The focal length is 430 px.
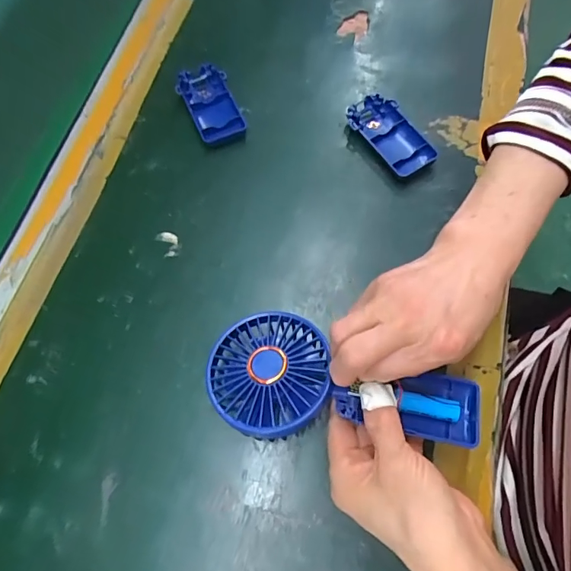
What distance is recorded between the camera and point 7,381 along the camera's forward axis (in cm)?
34.3

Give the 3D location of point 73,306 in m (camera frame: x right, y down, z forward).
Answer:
(-0.180, 0.018, 0.366)

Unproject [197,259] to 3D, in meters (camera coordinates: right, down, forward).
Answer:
(-0.077, -0.022, 0.381)

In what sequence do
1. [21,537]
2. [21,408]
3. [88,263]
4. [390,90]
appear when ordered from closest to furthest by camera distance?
[21,537]
[21,408]
[88,263]
[390,90]

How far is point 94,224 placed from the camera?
0.398 meters

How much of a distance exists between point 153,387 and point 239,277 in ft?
0.371

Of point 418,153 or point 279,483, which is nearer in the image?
point 279,483

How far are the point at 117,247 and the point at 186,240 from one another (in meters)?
0.063

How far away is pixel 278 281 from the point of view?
0.372 m

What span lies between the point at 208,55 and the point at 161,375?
35.6 cm

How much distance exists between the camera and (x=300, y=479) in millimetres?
310

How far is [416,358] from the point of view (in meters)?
0.247

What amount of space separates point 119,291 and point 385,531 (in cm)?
27.2

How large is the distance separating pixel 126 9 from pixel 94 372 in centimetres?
67.2

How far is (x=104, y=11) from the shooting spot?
0.709 metres

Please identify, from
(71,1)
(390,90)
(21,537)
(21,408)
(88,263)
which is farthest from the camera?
(71,1)

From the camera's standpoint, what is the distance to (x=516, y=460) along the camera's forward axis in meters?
0.344

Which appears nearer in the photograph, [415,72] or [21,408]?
[21,408]

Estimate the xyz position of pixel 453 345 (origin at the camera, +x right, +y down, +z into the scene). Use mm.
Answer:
(93, 33, 240)

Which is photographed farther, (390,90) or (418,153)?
(390,90)

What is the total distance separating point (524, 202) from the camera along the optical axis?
0.276 metres

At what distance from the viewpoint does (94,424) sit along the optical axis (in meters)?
0.331

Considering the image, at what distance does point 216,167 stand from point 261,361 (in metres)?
0.210
